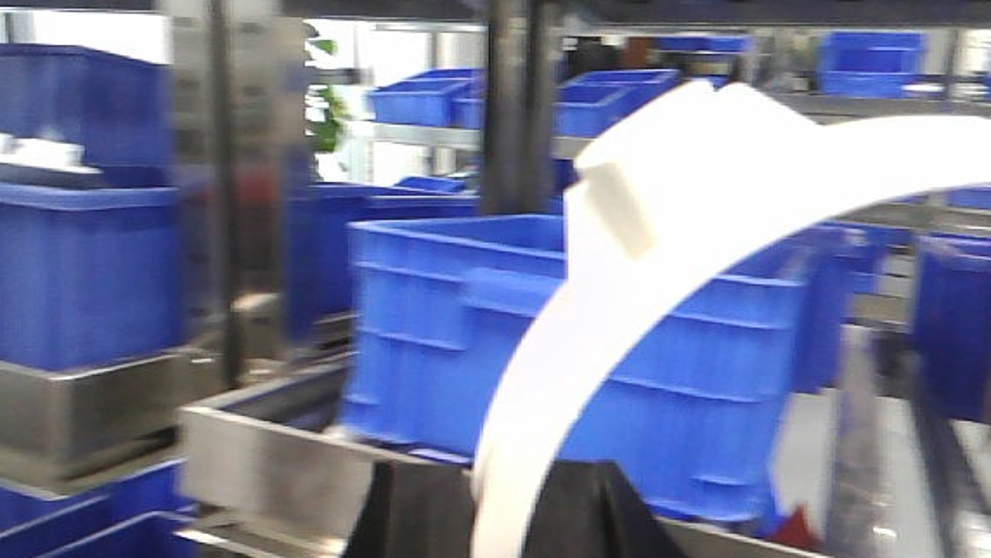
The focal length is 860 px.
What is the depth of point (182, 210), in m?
0.714
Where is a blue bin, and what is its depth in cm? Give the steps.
Position in the image: (56, 278)
Edge pixels: (61, 189), (61, 369)
Size in pixels = 369 − 189 = 180 px
True size ≈ 15.5 cm
Depth = focal length × true size / size in pixels = 860 × 15.5 / 180 = 74.1 cm
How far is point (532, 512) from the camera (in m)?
0.103
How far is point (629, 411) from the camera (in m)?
0.602
